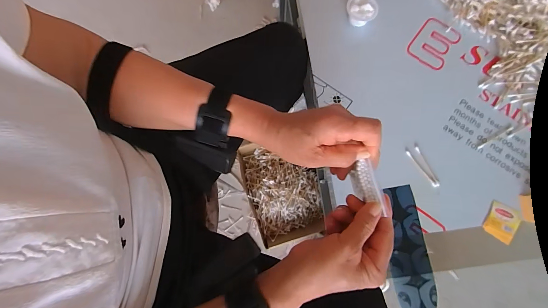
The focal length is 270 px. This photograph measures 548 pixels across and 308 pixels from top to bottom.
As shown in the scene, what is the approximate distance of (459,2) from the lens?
48.8cm

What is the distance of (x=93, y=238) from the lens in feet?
0.561

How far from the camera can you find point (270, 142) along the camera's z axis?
28.3cm

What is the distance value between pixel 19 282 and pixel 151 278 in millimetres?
151

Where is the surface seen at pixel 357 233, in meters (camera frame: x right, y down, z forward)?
(0.079, 0.075, 0.254)

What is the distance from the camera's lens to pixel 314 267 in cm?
24.2

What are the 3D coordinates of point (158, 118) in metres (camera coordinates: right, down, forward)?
(-0.123, -0.037, 0.284)

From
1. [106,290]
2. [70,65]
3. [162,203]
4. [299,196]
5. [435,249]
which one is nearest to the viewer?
[106,290]

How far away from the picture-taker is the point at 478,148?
0.441m

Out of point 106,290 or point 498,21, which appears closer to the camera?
point 106,290

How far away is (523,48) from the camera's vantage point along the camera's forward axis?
45.4 centimetres

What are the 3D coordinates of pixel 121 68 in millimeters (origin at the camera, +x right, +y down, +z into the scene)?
(-144, -81, 252)

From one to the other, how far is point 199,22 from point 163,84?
0.904 m

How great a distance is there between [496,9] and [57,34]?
2.089 feet

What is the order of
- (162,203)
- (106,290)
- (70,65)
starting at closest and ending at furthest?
(106,290) < (70,65) < (162,203)

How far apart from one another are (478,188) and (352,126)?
32.4 cm

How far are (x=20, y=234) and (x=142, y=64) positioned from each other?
17.7cm

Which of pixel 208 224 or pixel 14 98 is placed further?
pixel 208 224

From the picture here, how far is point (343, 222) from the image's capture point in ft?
0.941

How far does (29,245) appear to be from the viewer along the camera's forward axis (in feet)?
0.466

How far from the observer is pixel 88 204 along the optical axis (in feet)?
0.574

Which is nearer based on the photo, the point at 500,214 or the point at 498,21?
the point at 500,214

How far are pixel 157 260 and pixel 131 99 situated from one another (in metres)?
0.168
